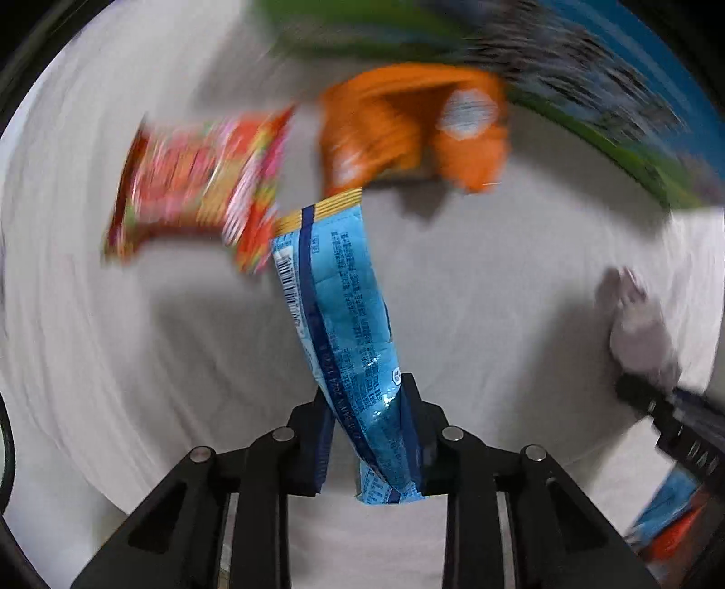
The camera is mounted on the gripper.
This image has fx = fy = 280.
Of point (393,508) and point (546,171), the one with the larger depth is point (393,508).
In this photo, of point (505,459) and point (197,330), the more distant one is point (197,330).
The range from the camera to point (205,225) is 4.9 inches.
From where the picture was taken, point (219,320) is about 5.2 inches away.
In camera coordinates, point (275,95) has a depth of 4.7 inches.
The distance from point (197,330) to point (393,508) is 6.4 inches.
